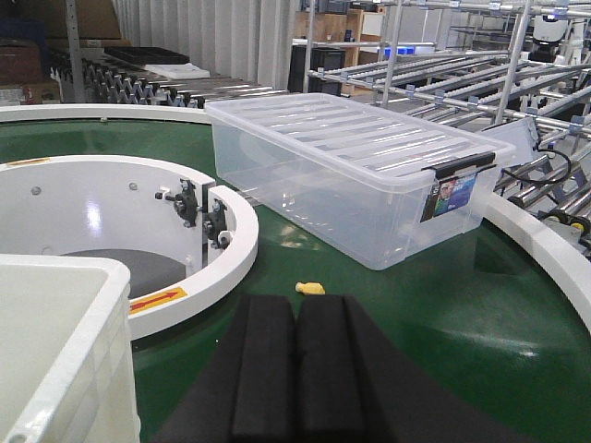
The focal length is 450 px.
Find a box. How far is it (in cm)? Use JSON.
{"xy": [380, 182], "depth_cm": 66.1}
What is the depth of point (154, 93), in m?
2.219
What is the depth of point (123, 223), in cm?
105.7
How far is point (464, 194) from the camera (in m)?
0.815
